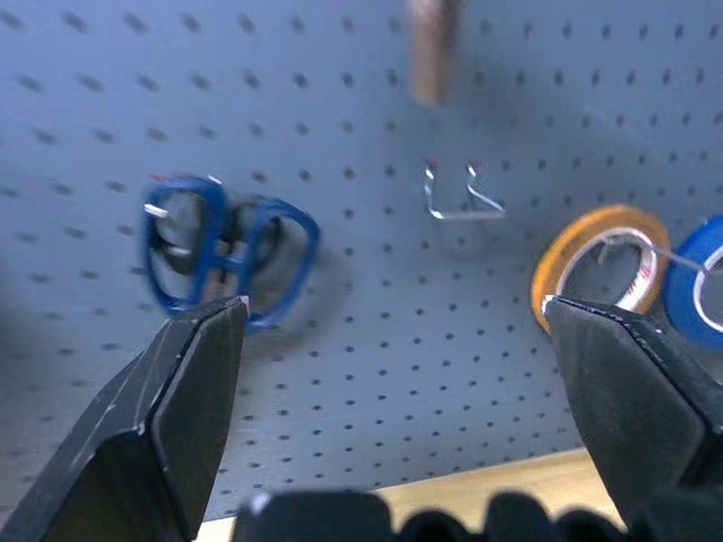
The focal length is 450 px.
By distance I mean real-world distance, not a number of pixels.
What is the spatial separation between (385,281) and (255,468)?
0.18 m

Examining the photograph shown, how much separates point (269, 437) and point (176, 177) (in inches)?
7.91

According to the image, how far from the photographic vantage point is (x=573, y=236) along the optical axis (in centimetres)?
28.0

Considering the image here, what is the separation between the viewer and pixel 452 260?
11.22 inches

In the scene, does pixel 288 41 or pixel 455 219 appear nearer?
pixel 288 41

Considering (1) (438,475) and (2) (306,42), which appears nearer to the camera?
(2) (306,42)

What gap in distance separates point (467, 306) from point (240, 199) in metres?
0.17

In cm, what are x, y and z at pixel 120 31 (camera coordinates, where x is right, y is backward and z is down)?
(-10.8, -19.8, -10.9)

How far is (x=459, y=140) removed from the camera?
0.816 ft

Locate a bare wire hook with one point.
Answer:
(461,215)

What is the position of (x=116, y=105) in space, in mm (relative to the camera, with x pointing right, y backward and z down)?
(-116, -211, -80)

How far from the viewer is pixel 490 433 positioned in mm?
370

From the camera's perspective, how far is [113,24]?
0.20 metres

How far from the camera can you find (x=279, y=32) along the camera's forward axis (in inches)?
8.27

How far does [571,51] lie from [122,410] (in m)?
0.27

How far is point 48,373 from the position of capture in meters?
0.27

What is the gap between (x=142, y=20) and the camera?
19.8 centimetres
